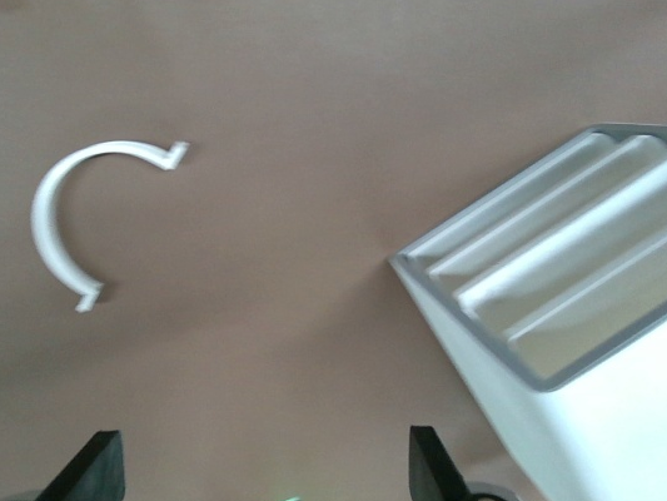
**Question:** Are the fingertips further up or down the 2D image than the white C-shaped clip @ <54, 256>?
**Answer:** down

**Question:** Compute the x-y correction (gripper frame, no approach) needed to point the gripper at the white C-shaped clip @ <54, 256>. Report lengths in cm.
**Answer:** left: 23.2, then up: 3.3

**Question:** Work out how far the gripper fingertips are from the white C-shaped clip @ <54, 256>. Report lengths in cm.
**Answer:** 39.2

